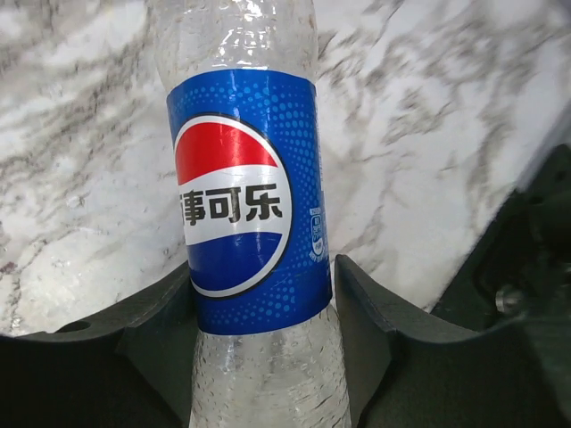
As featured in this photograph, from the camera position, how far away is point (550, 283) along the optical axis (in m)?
0.297

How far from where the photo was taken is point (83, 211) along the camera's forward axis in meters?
0.195

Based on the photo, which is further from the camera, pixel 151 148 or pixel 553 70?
pixel 553 70

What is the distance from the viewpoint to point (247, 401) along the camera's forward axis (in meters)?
0.103

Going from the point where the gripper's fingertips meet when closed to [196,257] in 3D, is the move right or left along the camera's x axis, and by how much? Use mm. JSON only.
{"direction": "left", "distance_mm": 21}

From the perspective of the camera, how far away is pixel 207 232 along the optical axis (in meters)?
0.101

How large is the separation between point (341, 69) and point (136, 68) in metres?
0.152

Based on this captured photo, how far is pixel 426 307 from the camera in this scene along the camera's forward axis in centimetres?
26.0

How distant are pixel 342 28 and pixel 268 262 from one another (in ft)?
0.847

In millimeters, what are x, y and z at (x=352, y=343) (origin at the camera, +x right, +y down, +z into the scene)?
(20, 39, 108)

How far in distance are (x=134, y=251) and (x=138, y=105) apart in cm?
9.2

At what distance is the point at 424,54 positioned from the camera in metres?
0.315

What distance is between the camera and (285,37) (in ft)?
0.337

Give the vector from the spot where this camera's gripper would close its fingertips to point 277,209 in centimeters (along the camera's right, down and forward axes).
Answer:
(0.3, -2.1, -4.8)

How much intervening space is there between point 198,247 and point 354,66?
0.238m

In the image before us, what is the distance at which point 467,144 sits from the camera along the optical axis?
1.019 ft

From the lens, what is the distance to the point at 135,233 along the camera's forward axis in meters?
0.202

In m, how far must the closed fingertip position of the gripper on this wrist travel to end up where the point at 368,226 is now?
0.126

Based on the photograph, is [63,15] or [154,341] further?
[63,15]

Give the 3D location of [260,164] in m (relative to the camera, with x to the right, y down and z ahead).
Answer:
(-0.008, -0.015, 0.099)

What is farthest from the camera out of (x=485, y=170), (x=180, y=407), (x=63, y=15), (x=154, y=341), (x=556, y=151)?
(x=556, y=151)

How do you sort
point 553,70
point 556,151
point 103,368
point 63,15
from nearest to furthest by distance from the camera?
point 103,368
point 63,15
point 556,151
point 553,70

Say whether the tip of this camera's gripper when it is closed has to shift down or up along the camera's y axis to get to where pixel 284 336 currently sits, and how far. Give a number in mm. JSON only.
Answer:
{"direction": "down", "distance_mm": 18}

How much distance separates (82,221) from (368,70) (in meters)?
0.239

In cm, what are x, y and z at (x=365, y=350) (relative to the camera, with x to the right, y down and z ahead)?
(2.0, 3.4, 9.1)

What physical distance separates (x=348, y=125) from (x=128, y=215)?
0.556 ft
